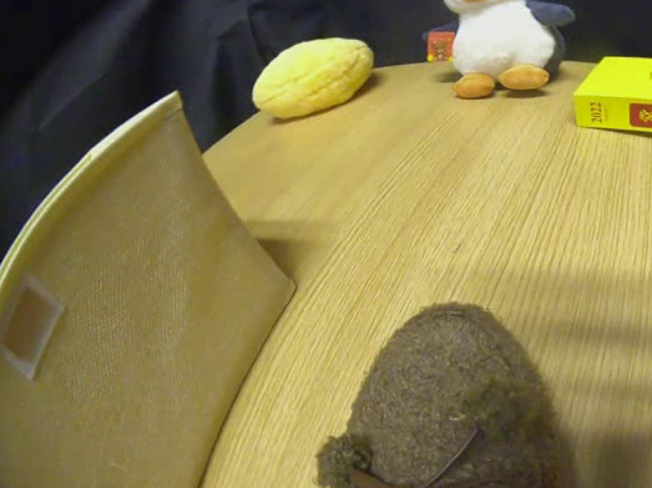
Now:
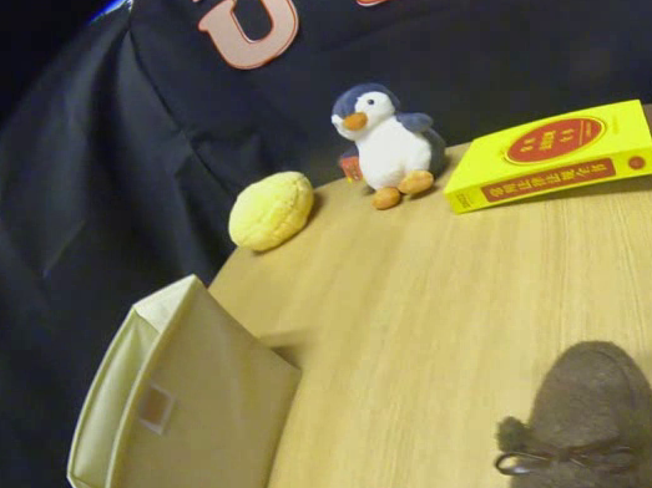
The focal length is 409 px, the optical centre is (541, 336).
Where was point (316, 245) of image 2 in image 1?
[357, 123]
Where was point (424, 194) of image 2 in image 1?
[529, 95]
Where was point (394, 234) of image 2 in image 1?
[479, 129]
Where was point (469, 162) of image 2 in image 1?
[606, 75]
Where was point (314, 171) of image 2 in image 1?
[375, 56]
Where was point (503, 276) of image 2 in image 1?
out of view
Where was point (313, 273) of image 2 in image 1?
[348, 153]
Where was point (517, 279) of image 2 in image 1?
out of view
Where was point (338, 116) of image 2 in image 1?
out of view
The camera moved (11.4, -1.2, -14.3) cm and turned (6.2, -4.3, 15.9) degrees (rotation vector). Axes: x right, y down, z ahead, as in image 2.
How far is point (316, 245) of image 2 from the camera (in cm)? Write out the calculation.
Same point in image 1: (357, 123)
Lens distortion: too large to triangulate
Estimated depth ≈ 56.4 cm
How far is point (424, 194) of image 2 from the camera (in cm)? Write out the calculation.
Same point in image 1: (529, 95)
Lens distortion: too large to triangulate
Estimated depth ≈ 56.8 cm
